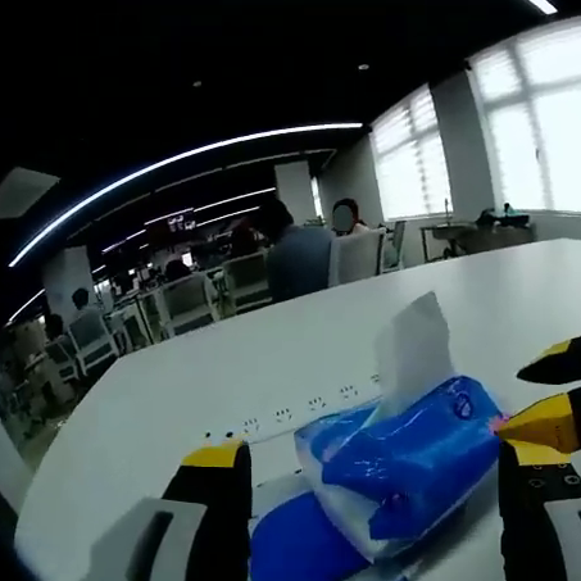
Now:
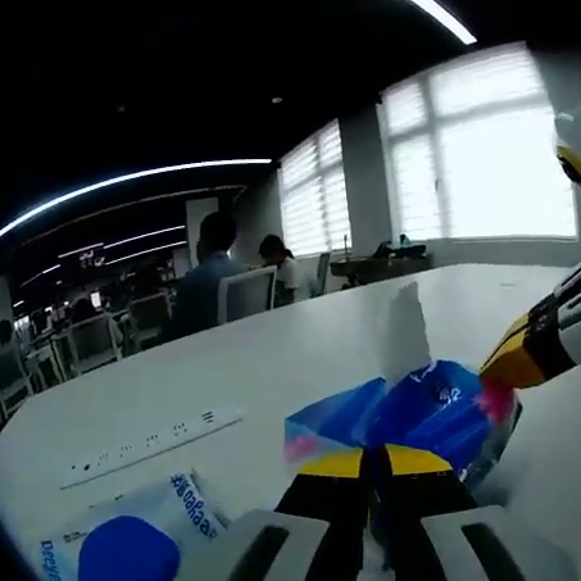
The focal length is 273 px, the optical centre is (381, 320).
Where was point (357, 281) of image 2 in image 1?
[458, 247]
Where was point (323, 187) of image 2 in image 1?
[420, 151]
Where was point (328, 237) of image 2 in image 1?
[428, 201]
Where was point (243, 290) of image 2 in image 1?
[354, 249]
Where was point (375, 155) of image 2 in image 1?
[472, 121]
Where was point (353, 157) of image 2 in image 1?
[449, 121]
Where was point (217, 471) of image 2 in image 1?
hidden
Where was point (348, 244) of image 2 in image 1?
[449, 208]
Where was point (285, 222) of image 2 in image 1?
[381, 185]
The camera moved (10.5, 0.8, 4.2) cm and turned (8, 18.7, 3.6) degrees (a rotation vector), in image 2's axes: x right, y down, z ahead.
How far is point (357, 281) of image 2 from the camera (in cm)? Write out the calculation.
Match in image 1: (458, 247)
Lens distortion: small
With the camera's turn undone = (458, 247) rotated by (-8, -18.7, -3.6) degrees = (363, 287)
Disparity in x = 363 − 357 = 6 px, too small to triangulate
Depth by eye ≈ 280.6 cm
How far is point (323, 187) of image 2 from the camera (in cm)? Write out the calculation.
Match in image 1: (420, 151)
Lens distortion: too large to triangulate
Depth by eye ≈ 336.3 cm
